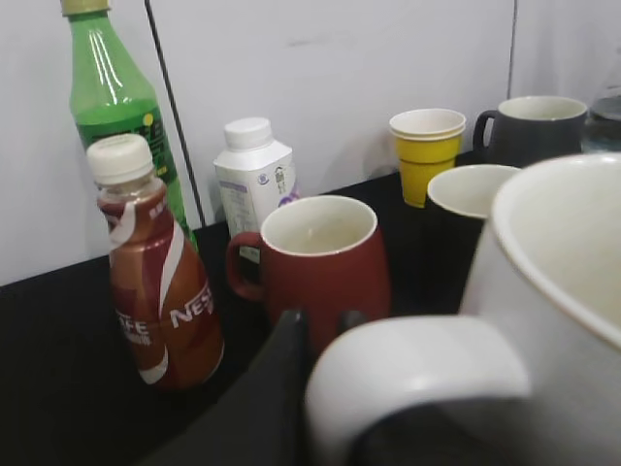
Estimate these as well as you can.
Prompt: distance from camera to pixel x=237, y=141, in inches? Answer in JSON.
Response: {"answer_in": 15.1}

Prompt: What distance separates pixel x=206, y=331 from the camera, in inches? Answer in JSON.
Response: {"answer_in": 11.5}

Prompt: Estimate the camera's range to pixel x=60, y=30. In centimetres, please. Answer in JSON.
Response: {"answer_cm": 37.7}

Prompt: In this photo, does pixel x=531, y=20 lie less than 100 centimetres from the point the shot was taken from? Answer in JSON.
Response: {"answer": true}

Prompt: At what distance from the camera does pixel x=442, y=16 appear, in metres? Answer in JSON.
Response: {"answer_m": 0.516}

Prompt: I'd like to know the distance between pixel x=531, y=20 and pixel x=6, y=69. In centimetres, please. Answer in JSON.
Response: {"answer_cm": 54.5}

